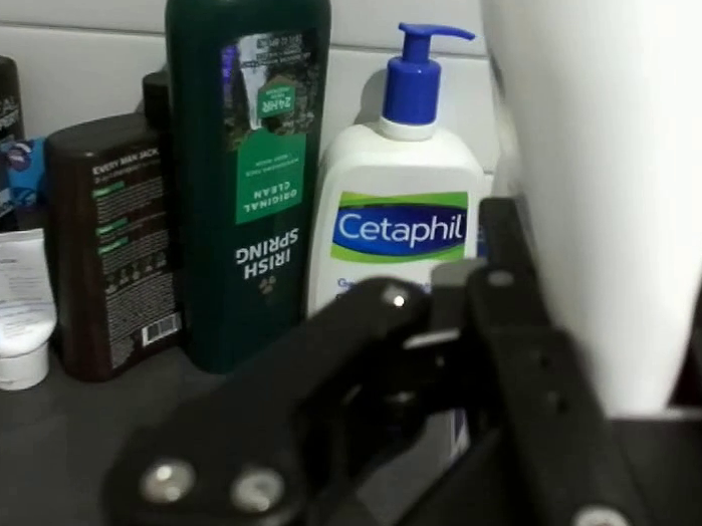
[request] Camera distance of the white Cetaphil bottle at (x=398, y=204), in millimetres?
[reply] Depth: 404 millimetres.
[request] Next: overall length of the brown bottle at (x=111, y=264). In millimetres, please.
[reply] About 144 millimetres, I think.
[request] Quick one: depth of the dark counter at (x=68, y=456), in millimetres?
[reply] Approximately 366 millimetres.
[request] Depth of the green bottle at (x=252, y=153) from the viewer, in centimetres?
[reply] Around 37.7 centimetres.
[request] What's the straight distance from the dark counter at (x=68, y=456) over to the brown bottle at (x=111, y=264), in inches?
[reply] Best guess: 3.8 inches.
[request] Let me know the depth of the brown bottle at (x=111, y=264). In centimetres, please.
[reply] Maybe 39.0 centimetres.
